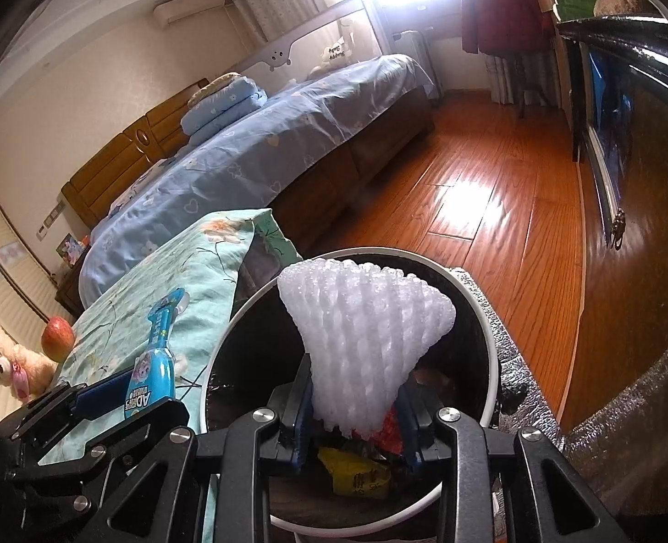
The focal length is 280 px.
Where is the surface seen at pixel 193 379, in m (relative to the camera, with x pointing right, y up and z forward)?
(-0.116, -0.085, 0.198)

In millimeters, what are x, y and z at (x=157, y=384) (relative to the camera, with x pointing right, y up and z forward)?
(-86, -52, 109)

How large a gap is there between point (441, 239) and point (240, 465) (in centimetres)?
89.3

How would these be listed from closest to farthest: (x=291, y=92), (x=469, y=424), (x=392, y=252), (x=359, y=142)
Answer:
1. (x=469, y=424)
2. (x=392, y=252)
3. (x=359, y=142)
4. (x=291, y=92)

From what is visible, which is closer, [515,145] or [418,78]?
[515,145]

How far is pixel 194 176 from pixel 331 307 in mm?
706

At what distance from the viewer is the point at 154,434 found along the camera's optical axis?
3.39 inches

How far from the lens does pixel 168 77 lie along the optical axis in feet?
6.478

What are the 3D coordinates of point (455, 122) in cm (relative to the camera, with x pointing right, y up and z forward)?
(73.8, 94.3, 147.2)

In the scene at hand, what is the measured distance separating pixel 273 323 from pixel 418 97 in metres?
1.512

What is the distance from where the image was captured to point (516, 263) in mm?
670

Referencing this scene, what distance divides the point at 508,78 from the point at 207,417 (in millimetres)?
2272

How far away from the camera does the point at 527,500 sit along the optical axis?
1.48 inches

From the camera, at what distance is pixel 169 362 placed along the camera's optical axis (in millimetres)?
124

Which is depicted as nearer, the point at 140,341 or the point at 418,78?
the point at 140,341

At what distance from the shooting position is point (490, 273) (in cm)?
69.1

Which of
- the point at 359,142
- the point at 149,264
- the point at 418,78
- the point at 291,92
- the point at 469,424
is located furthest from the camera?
the point at 291,92

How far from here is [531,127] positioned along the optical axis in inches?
45.94

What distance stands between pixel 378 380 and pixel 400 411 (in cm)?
1.5

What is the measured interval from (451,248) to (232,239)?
26.11 inches

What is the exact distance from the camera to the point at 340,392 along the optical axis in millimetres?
83

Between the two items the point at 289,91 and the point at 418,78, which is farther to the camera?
the point at 289,91

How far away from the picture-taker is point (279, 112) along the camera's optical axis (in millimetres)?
793
